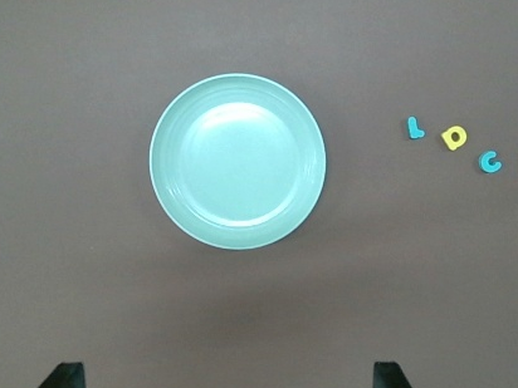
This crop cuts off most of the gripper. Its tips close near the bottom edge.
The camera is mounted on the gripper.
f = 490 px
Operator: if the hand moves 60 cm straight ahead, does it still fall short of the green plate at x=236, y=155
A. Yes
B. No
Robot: B. No
